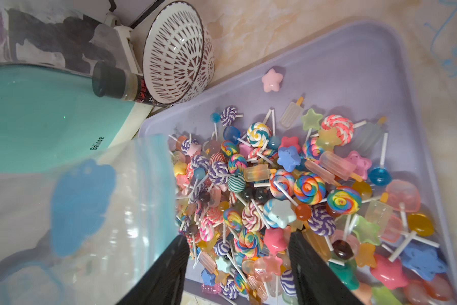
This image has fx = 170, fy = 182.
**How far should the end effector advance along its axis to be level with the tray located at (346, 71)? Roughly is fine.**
approx. 12 cm

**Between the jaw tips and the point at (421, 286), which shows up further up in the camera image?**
the jaw tips

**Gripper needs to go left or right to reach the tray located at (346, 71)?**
right

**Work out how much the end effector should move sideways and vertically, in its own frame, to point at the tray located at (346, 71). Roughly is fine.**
right: 10 cm; up: 8 cm

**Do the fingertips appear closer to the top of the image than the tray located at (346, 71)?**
no

